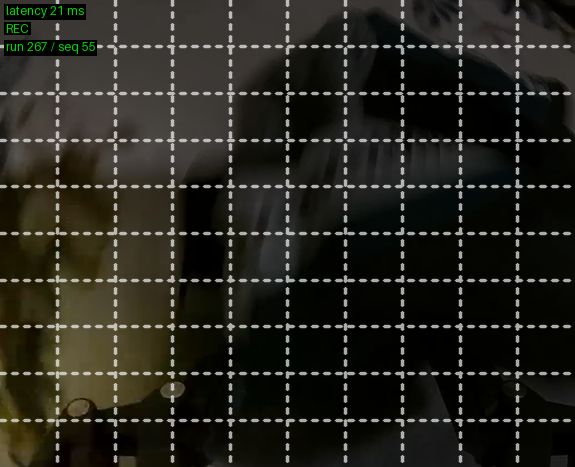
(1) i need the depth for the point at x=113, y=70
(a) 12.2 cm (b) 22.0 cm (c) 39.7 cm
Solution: a
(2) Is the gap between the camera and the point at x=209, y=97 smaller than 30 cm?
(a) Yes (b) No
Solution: a
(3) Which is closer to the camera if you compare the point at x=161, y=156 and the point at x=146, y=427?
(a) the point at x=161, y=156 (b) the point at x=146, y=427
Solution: b
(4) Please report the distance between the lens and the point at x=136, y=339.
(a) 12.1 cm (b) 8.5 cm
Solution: a
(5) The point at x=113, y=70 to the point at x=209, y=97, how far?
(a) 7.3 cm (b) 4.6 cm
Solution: b
